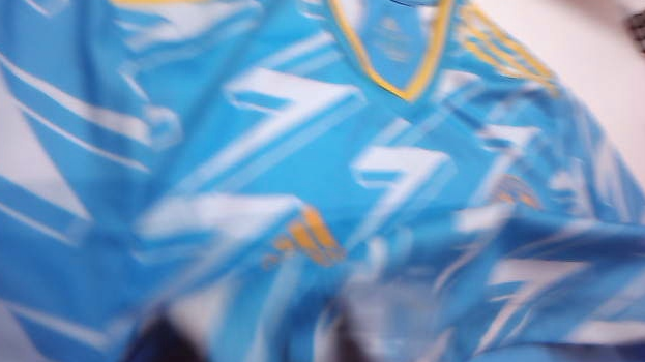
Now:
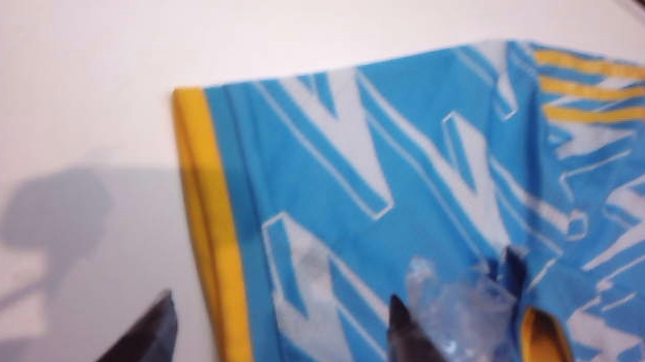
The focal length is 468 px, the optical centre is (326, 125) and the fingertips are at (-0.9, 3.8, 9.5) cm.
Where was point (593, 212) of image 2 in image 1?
[189, 107]
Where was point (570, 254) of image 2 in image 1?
[162, 169]
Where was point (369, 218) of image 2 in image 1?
out of view
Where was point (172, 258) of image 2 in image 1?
out of view
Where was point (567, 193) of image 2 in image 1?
[136, 92]
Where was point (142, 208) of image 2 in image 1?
out of view
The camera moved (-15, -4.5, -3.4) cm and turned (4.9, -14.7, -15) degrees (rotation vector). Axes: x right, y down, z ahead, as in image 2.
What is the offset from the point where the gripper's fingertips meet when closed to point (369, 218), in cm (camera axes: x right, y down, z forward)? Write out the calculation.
Match in image 1: out of view, so can't triangulate
Depth by eye ≈ 21.6 cm
Right of the camera = (x − centre x) × depth / focal length = (369 − 326) × 21.6 / 468 = 2.0 cm
Down from the camera = (y − centre y) × depth / focal length = (218 − 125) × 21.6 / 468 = 4.3 cm
Offset = (right, down, depth) − fingertips = (2.0, 4.3, 21.6) − (-0.9, 3.8, 9.5) = (2.9, 0.5, 12.1) cm
Between the fingers? no
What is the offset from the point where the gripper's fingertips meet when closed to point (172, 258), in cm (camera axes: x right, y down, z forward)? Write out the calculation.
Match in image 1: out of view, so can't triangulate
Depth by eye ≈ 17.4 cm
Right of the camera = (x − centre x) × depth / focal length = (172 − 326) × 17.4 / 468 = -5.7 cm
Down from the camera = (y − centre y) × depth / focal length = (258 − 125) × 17.4 / 468 = 4.9 cm
Offset = (right, down, depth) − fingertips = (-5.7, 4.9, 17.4) − (-0.9, 3.8, 9.5) = (-4.8, 1.1, 7.9) cm
Between the fingers? no
